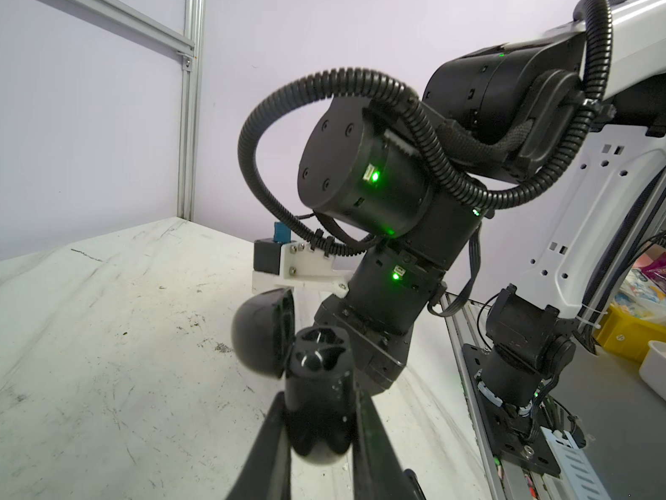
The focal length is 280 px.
How far does the camera sit from the spot at pixel (x=475, y=16)?
[1] 39.1 centimeters
[2] 112.0 centimeters
[3] 55.5 centimeters
[4] 78.8 centimeters
=> 3
Is the spot at pixel (x=223, y=17) at less than 50 centimeters from the camera?
[1] Yes
[2] No
=> 2
How much distance separates the camera from the spot at pixel (x=123, y=149)?
[1] 58.9 centimeters
[2] 101.0 centimeters
[3] 173.2 centimeters
[4] 34.4 centimeters
=> 1
From where this photo was taken, how far away is the spot at pixel (x=79, y=115)?
[1] 49.3 centimeters
[2] 30.5 centimeters
[3] 79.7 centimeters
=> 1
